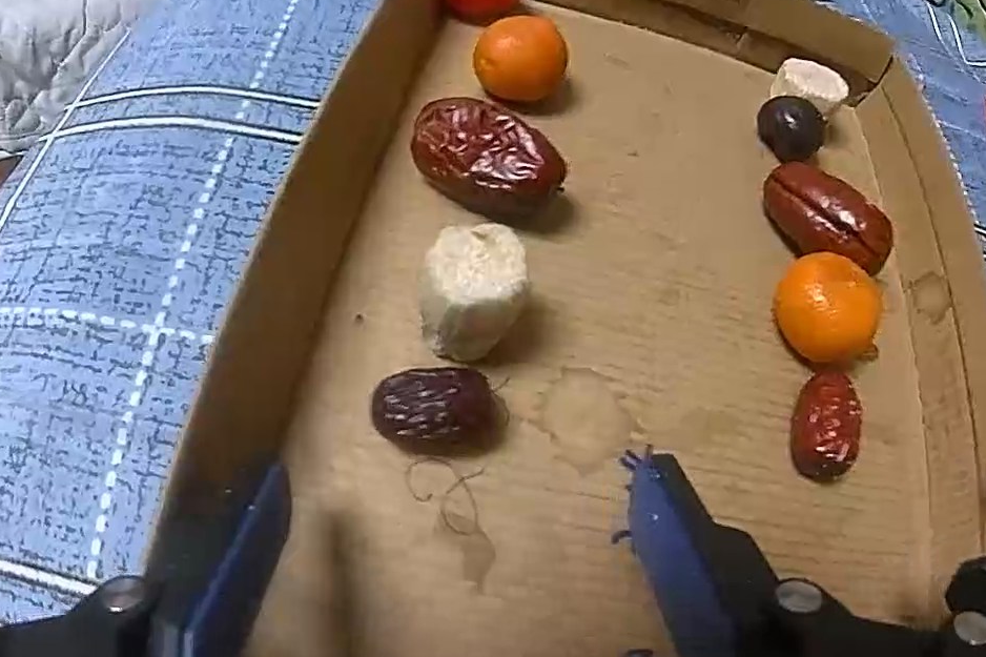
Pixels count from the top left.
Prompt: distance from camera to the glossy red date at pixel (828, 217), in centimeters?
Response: about 17.3 cm

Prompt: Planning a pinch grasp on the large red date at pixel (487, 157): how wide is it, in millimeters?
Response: about 29 mm

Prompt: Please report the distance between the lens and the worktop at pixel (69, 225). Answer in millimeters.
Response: about 160 mm

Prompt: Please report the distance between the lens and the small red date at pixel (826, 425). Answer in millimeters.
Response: about 143 mm

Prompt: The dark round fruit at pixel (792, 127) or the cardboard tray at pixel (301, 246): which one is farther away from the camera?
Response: the dark round fruit

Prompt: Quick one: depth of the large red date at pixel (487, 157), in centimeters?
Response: about 16.6 cm

